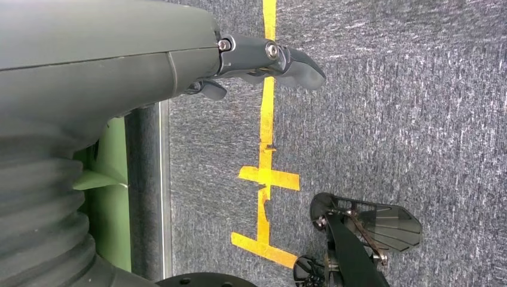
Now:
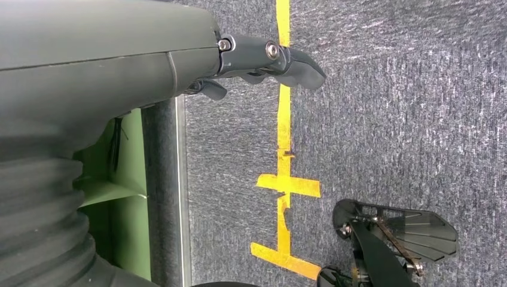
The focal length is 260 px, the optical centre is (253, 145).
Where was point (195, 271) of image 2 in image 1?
[175, 260]
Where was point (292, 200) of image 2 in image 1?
[272, 192]
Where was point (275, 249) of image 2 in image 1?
[255, 238]
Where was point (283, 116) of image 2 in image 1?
[266, 110]
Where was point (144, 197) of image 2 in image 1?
[125, 186]
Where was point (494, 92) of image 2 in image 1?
[460, 97]
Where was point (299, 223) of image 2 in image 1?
[278, 215]
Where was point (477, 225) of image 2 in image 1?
[439, 219]
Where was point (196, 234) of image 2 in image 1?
[177, 223]
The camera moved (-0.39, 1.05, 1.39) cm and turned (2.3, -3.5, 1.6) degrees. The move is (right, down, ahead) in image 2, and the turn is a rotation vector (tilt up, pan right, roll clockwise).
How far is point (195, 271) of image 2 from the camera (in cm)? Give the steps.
Match in image 1: (175, 260)
Lens distortion: small
With the camera's turn undone = (175, 260) rotated by (-2.3, 3.5, -1.6) degrees = (194, 273)
Shift in y = 273 - 271 = 2 px, too small to triangulate
Depth by eye ≈ 116.0 cm
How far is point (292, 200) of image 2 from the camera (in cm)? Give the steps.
Match in image 1: (272, 192)
Lens distortion: small
With the camera's turn undone = (272, 192) rotated by (-2.3, 3.5, -1.6) degrees = (290, 202)
Shift in x = 290 - 292 = -2 px, too small to triangulate
Depth by eye ≈ 77.0 cm
